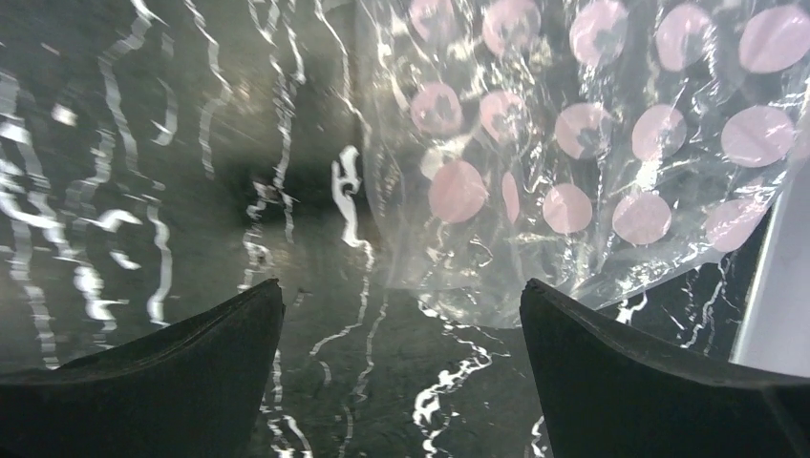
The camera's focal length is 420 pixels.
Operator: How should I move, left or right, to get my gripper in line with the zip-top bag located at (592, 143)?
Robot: right
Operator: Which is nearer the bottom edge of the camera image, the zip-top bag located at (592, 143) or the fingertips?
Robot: the fingertips
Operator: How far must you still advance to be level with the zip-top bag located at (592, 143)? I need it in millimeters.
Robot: 107 millimeters
